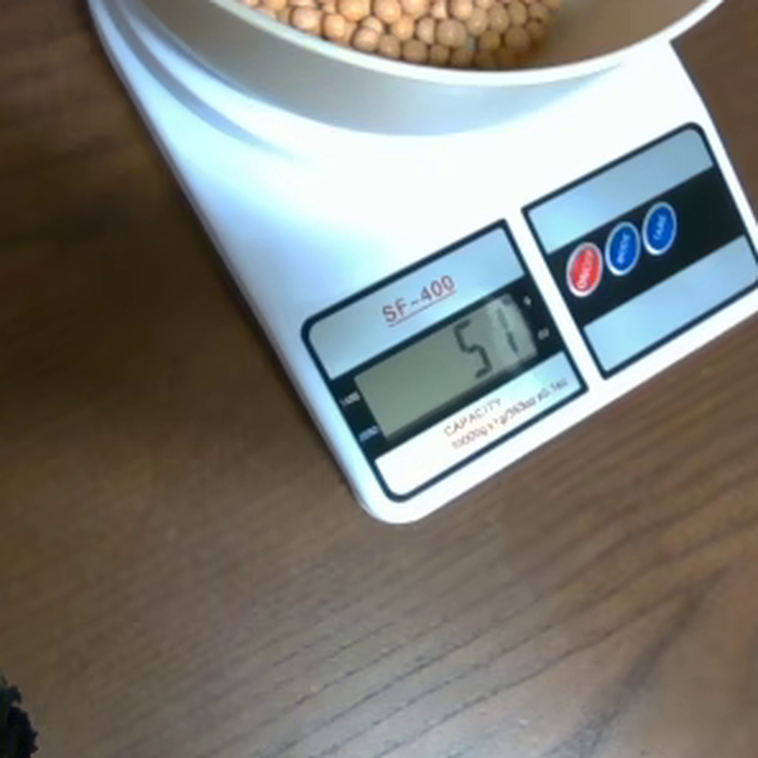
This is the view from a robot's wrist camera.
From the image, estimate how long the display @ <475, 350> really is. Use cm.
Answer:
5.1
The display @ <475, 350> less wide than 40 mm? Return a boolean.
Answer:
True
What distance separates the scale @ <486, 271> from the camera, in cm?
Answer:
23.2
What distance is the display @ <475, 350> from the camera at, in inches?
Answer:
9.1
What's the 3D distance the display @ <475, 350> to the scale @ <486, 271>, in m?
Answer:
0.022
